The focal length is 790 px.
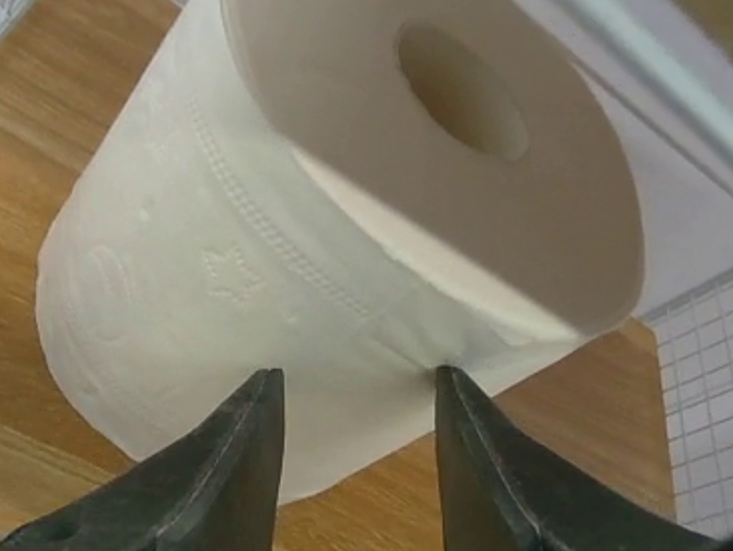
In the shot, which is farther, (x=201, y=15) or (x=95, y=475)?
(x=95, y=475)

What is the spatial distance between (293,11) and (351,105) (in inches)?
0.76

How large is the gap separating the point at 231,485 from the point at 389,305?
0.168ft

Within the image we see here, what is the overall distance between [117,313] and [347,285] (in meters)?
0.058

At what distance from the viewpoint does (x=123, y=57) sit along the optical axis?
250mm

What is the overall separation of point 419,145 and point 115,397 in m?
0.090

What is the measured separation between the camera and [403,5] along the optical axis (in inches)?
6.02

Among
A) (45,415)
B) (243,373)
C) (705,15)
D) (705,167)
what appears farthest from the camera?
(705,167)

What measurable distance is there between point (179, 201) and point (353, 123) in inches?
1.38

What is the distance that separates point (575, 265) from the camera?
0.150 meters

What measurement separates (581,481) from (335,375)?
0.066 m

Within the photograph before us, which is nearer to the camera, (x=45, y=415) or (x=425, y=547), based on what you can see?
(x=45, y=415)

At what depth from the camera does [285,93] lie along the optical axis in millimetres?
126

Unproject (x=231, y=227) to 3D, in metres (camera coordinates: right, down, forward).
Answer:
(-0.023, -0.008, 0.136)

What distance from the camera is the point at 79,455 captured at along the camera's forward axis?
18.0 centimetres

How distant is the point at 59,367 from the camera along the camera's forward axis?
18.3 cm

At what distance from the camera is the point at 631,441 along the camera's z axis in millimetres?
314

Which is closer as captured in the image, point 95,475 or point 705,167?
point 95,475

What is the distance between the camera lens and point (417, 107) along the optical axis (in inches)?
5.59

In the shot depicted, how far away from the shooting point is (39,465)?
17.4 centimetres

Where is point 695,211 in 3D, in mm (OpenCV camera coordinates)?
(159, -31, 379)

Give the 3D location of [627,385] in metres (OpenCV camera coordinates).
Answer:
(0.110, 0.047, 0.331)

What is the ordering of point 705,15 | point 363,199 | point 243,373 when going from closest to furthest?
point 705,15 < point 363,199 < point 243,373
